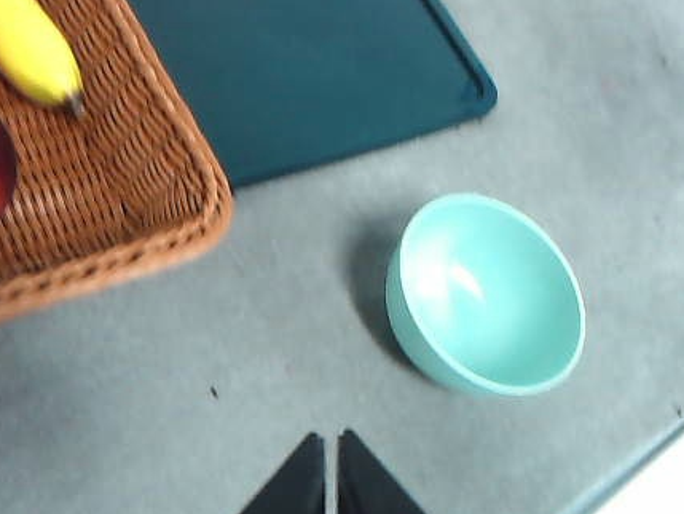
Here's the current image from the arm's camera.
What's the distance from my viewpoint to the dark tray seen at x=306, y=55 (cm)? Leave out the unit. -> 50.4
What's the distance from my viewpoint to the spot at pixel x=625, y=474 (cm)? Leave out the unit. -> 45.6
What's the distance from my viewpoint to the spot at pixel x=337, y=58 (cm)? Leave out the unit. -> 51.4
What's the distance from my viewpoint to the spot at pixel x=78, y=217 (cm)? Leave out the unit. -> 37.3
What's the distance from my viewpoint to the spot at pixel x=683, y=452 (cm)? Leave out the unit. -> 48.0
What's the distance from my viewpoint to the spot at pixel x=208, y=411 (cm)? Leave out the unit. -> 36.4
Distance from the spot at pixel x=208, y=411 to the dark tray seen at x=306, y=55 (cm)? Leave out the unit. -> 26.2
